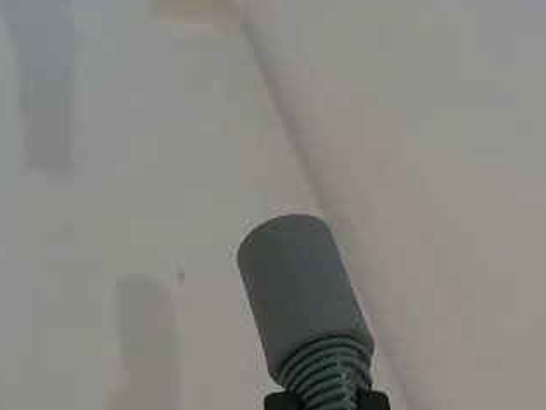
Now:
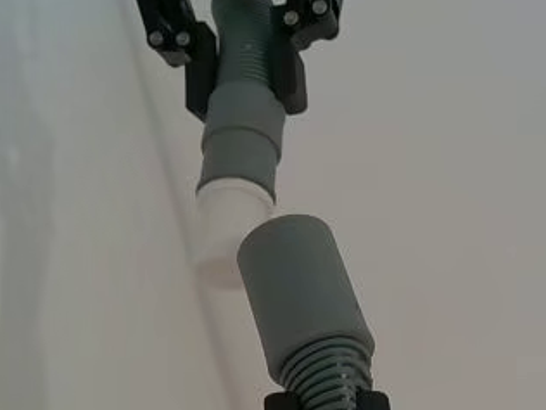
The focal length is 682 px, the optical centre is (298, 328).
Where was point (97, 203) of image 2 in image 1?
[106, 4]
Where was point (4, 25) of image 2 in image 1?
out of view
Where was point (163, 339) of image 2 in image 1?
[211, 148]
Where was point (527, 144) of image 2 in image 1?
out of view
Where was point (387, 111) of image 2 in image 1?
out of view
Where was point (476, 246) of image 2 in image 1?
out of view
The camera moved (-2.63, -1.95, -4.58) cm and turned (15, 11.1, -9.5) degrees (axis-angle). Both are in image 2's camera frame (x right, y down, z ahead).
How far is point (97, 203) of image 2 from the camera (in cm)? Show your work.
Match in image 1: (106, 4)
Lens distortion: small
Corrected for the turn = (106, 4) rotated by (-15, -11.1, 9.5) degrees = (21, 152)
Disparity in x = 21 − 97 = -76 px
Pixels from centre = 21 − 298 = -277 px
Depth = (focal length × move right − pixels from centre × move ahead) ÷ disparity = (682 × (-2.63) − (-277) × (-4.58)) ÷ (-76) = (-1793.66 − 1268.66) ÷ (-76) = -3062.32 ÷ (-76) = 40.3 cm
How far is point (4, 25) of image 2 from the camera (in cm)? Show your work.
Match in image 1: out of view, so can't triangulate
Depth by eye ≈ 41.3 cm
